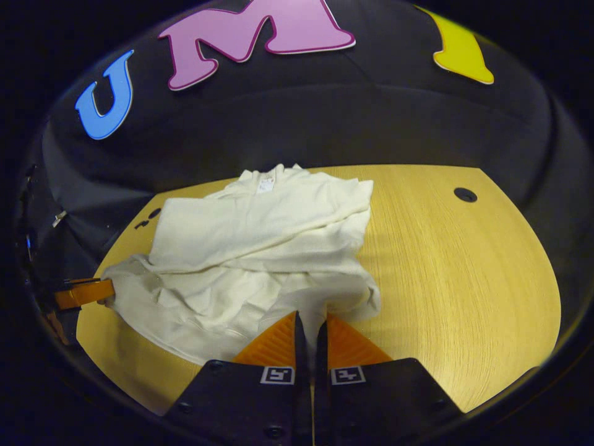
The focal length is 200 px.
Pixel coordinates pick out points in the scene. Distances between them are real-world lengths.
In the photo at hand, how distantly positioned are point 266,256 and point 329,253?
8.8 centimetres

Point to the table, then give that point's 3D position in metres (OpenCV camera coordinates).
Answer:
(463, 279), at (0.232, 0.087, 0.194)

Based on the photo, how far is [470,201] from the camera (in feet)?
0.973

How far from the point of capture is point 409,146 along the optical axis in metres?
0.381

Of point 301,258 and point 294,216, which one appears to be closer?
point 301,258

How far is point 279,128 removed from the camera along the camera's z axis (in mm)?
385

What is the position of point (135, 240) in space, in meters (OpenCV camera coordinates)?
(-0.474, 0.052, 0.435)

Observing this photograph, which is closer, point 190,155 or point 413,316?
point 413,316

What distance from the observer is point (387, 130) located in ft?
1.168

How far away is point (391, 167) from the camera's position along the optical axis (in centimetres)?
43.7

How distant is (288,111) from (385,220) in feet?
0.993

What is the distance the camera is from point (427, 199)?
330mm

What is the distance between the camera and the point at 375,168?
17.54 inches

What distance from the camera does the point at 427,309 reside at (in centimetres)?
18.5

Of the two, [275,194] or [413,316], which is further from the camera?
[275,194]

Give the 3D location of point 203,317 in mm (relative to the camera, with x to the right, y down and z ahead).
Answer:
(-122, 137, 210)

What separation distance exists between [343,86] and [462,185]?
35.9 cm

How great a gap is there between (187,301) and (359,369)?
0.895 feet

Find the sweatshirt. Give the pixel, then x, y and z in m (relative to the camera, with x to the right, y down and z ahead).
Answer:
[271, 248], at (-0.038, 0.042, 0.291)
